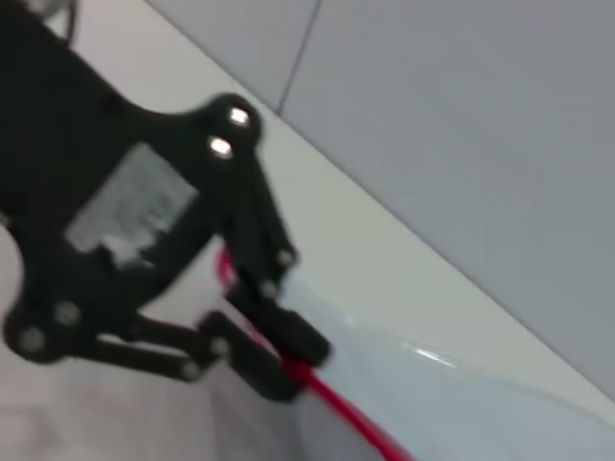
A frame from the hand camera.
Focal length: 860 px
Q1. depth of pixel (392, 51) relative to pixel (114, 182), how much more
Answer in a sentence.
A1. Along the optical axis, pixel (392, 51) is offset behind pixel (114, 182) by 330 mm.

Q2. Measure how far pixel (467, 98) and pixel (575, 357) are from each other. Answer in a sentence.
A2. Measured point to point, pixel (467, 98) and pixel (575, 357) are 161 mm apart.

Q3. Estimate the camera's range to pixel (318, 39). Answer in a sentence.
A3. Measured from the camera, pixel (318, 39) is 597 mm away.

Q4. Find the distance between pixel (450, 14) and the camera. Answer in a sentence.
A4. The distance between the lens and pixel (450, 14) is 503 mm.

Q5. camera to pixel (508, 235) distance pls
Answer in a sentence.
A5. The camera sees pixel (508, 235) at a depth of 504 mm.

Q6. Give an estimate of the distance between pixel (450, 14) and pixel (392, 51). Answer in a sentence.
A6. Pixel (450, 14) and pixel (392, 51) sit about 53 mm from each other.

